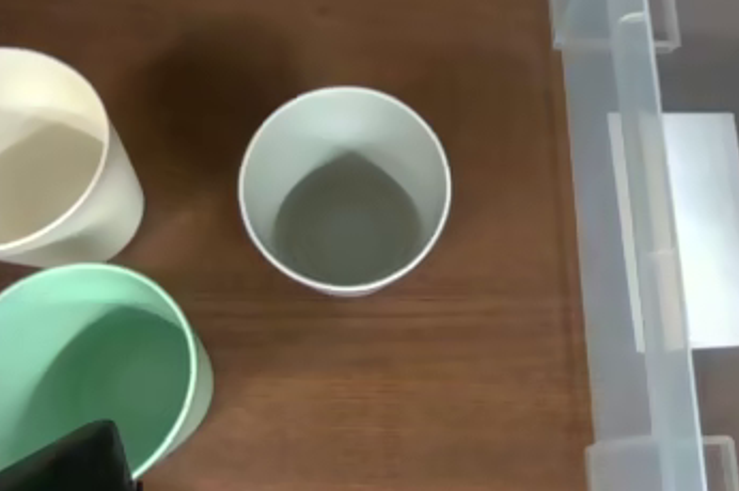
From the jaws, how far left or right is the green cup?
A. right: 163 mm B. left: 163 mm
B.
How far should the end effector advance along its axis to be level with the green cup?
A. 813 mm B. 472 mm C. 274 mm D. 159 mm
D.
